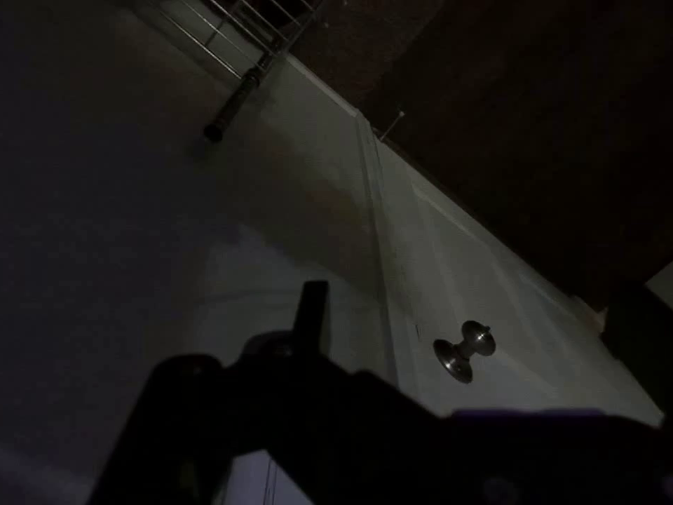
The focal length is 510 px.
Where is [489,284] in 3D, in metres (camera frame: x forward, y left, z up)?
(1.184, -0.361, -0.075)

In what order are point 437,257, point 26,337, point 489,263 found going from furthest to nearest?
point 489,263, point 437,257, point 26,337

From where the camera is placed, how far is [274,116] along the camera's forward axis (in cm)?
94.4

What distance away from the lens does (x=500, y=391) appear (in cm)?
74.3

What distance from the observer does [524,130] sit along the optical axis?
158.9cm

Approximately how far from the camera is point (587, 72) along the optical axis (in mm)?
1503

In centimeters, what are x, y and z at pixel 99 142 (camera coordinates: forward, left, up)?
(49.9, 21.9, 10.3)

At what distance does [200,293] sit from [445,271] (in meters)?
0.660

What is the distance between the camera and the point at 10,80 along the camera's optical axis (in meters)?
0.477

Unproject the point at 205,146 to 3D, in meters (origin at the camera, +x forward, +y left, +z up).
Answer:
(0.645, 0.159, 0.129)

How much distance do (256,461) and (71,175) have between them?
0.274 meters

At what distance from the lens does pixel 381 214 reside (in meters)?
0.929

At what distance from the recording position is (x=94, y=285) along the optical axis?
1.187 ft

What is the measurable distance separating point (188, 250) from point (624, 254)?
1.823 m

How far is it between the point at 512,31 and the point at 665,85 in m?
0.535

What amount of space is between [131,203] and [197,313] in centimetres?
12.3

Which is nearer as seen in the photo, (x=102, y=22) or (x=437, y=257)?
(x=102, y=22)

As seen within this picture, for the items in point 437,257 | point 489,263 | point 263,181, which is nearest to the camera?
point 263,181

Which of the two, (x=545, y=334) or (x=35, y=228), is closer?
(x=35, y=228)

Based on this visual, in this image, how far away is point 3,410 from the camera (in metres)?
0.262

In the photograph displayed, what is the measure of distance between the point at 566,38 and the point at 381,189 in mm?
845

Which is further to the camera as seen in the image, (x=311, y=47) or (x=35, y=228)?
(x=311, y=47)

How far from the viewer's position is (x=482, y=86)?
4.982 ft
